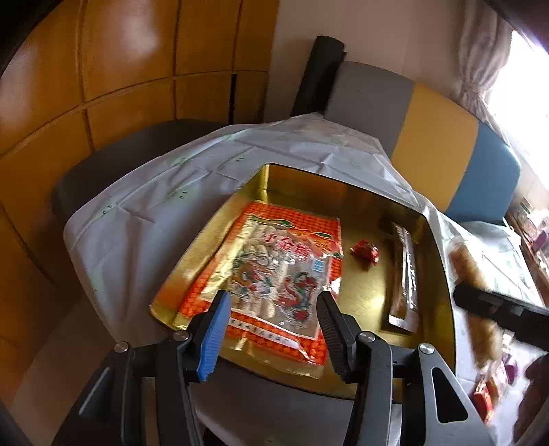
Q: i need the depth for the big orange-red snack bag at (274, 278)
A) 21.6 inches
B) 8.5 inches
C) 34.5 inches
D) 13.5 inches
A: B)
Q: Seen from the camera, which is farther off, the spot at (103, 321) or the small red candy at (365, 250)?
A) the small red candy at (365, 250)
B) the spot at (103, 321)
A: A)
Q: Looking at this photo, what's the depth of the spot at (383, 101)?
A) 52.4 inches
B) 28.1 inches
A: B)
